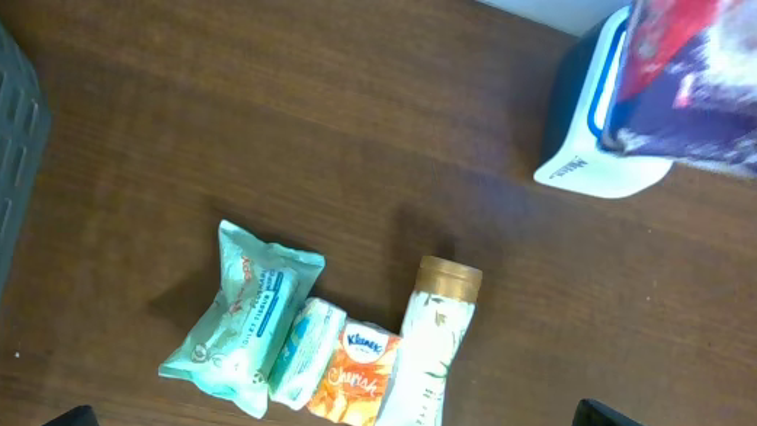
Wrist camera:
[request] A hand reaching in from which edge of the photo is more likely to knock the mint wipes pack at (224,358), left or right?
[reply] left
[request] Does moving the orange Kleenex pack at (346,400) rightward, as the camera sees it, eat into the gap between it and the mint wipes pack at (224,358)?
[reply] no
